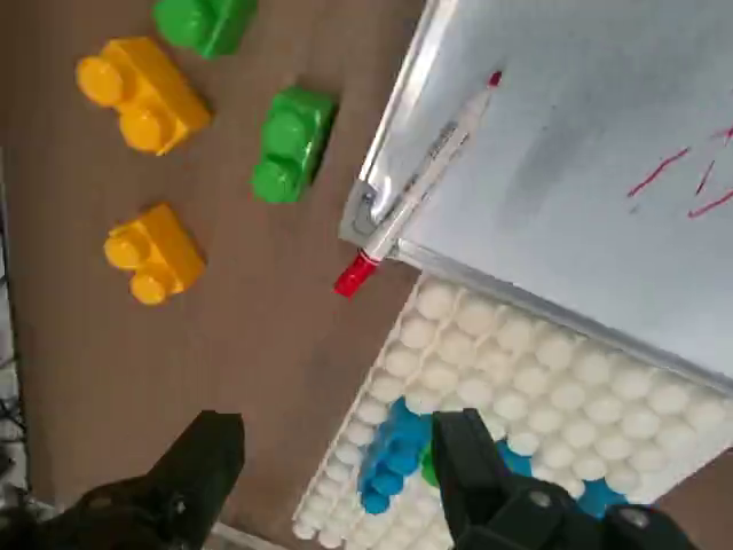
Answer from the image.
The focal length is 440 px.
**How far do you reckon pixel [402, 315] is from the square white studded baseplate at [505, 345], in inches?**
3.1 in

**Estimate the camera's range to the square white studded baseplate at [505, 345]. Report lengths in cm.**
31.9 cm

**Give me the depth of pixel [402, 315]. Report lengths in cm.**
34.0 cm

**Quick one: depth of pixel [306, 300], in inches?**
14.7 in

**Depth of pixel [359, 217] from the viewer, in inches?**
11.6 in

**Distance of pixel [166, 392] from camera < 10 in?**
no

